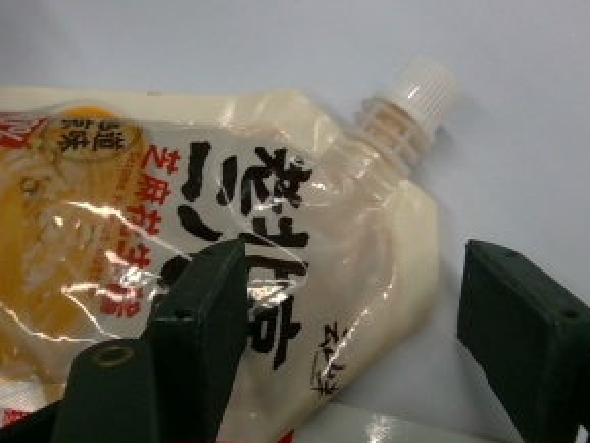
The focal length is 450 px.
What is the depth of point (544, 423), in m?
0.070
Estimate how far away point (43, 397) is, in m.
0.095
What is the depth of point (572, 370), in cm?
6.6
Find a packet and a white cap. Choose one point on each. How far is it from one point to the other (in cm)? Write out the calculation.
Packet: at (62, 188), depth ~ 10.8 cm
White cap: at (421, 92), depth ~ 11.5 cm
Gap across the image ~ 9.3 cm
Depth gap = 11.5 - 10.8 = 0.7 cm
Straight-line distance = sqrt(gap across the image**2 + depth gap**2) = sqrt(9.3**2 + 0.7**2) = 9.3 cm
